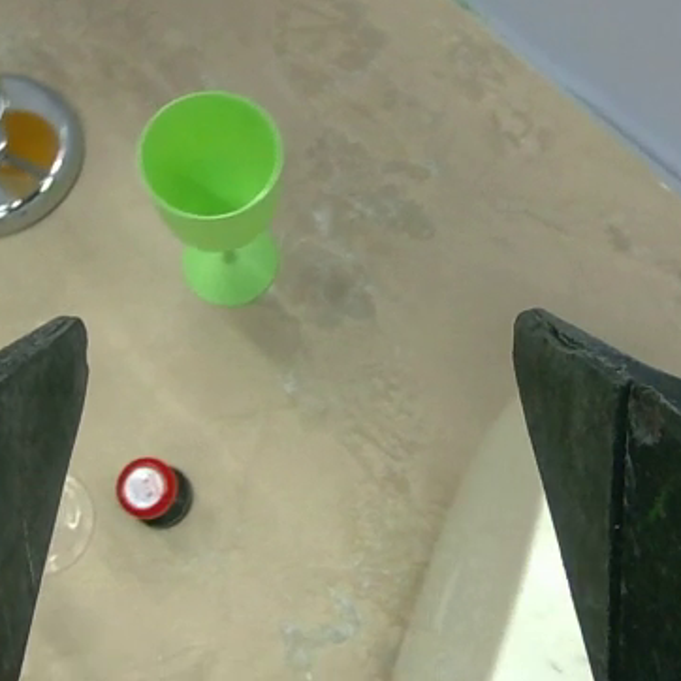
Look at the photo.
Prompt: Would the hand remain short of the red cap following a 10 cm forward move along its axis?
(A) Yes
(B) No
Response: (B) No

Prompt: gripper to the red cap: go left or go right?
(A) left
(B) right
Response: (A) left

